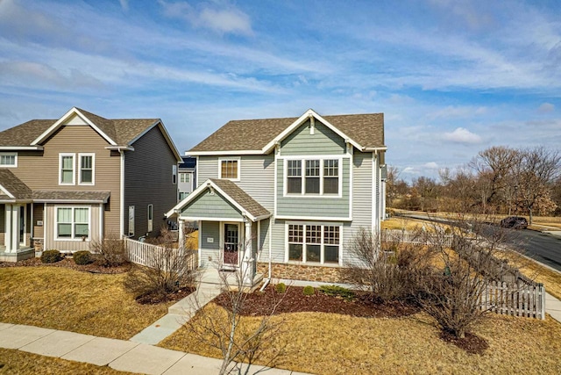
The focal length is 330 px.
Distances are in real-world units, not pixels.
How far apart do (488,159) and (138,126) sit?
192 ft

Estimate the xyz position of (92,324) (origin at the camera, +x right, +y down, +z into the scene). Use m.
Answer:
(-5.84, 4.25, 10.27)

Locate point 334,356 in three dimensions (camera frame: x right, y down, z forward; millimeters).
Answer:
(1341, 4188, 8227)

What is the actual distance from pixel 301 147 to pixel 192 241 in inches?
459

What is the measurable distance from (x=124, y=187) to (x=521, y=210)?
5502cm

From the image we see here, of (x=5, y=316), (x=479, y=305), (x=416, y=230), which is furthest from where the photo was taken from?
(x=416, y=230)

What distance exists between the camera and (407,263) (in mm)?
12266

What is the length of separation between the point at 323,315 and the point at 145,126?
16460 mm

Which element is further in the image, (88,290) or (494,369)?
(88,290)

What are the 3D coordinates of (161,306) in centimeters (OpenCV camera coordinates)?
(-420, 421, 1169)

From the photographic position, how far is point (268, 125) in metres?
18.9

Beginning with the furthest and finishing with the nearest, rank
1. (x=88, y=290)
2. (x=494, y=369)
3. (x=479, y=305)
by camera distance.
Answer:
1. (x=88, y=290)
2. (x=479, y=305)
3. (x=494, y=369)

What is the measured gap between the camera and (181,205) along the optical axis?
1450 centimetres

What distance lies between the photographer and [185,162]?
47.3 metres

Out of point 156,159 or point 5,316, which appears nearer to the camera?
point 5,316

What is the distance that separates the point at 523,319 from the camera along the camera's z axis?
424 inches

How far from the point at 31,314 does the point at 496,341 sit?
14.3 meters

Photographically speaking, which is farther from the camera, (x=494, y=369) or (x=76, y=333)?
(x=76, y=333)

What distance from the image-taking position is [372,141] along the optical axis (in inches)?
583

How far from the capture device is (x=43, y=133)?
18.9 metres

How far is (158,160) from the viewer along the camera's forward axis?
23078 millimetres

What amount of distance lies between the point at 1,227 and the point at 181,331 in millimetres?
16692

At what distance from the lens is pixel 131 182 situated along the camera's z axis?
19750mm
